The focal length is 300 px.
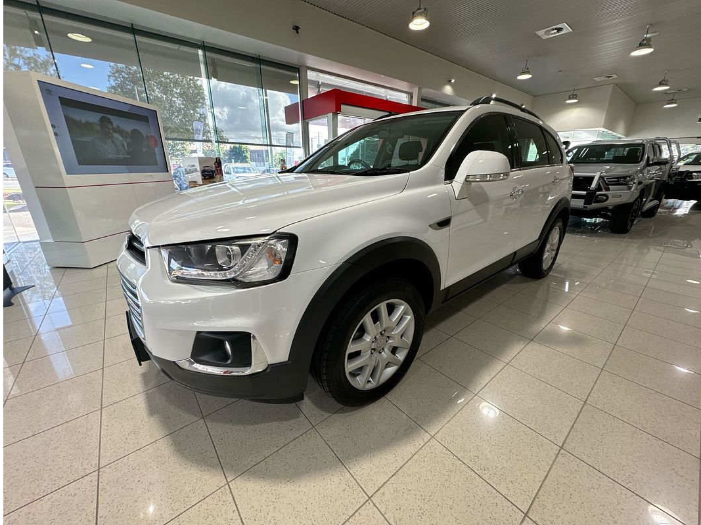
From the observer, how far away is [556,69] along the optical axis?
968 centimetres

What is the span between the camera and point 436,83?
8824 mm

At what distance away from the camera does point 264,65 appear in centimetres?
662

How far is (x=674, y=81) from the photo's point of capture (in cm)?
1110

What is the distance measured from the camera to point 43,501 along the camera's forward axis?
3.55ft

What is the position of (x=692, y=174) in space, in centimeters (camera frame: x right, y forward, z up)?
(792, 676, 203)

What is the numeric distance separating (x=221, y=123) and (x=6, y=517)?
6.85 metres

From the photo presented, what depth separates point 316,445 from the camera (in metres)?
1.27

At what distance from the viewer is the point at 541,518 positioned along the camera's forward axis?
0.99 metres

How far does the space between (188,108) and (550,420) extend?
735 centimetres

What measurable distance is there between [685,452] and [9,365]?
3.51 meters

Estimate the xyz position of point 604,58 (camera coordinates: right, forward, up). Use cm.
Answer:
(757, 872, 606)

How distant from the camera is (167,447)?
1279 mm

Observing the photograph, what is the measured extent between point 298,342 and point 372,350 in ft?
1.42

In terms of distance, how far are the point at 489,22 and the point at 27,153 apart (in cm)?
857

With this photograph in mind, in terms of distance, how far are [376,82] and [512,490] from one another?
913cm

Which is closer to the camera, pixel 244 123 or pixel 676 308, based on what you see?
pixel 676 308

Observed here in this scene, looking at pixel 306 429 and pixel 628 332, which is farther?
pixel 628 332

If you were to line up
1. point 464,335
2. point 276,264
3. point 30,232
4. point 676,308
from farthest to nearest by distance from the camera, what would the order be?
1. point 30,232
2. point 676,308
3. point 464,335
4. point 276,264

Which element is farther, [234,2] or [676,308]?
[234,2]

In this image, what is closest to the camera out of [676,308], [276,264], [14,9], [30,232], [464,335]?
[276,264]

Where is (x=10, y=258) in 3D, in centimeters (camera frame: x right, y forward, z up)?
(-469, 417, 6)

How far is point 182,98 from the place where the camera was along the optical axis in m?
5.96
